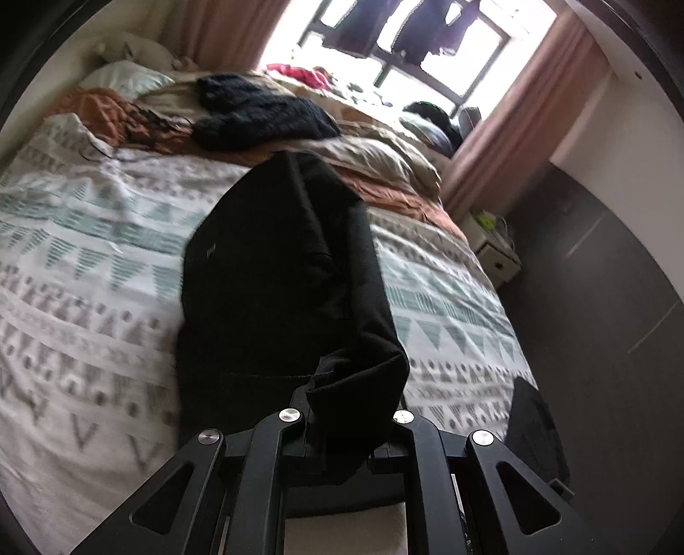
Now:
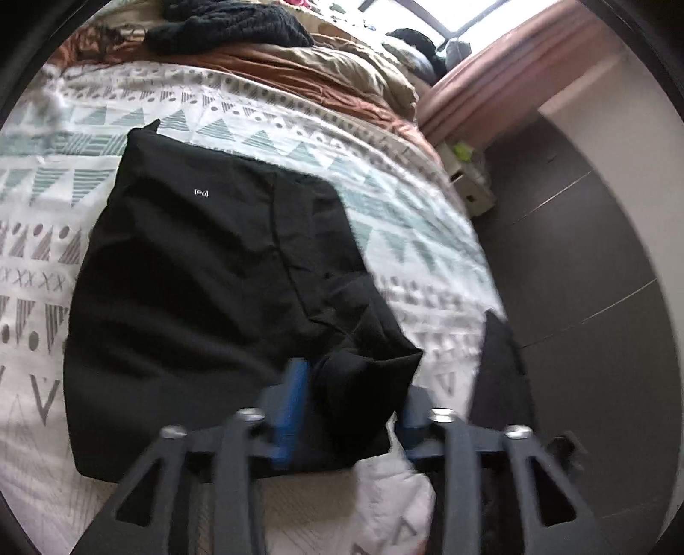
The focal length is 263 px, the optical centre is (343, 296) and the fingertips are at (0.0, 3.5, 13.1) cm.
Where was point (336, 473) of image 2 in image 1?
[383, 510]
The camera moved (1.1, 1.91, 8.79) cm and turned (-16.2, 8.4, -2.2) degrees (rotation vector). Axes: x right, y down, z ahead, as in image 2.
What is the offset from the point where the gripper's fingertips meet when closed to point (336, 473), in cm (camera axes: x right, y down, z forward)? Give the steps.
Same point in image 1: (383, 510)
Lens distortion: too large to triangulate
Depth by eye: about 21.3 cm
Right of the camera: about -0.7 cm
Down from the camera: about 17.2 cm
From the fingertips = (right, down, depth) - fingertips = (-0.7, 17.2, 21.3) - (0.0, 3.5, 13.1) = (-0.7, 13.7, 8.2) cm
If I closed now, would that point be between the fingertips? no
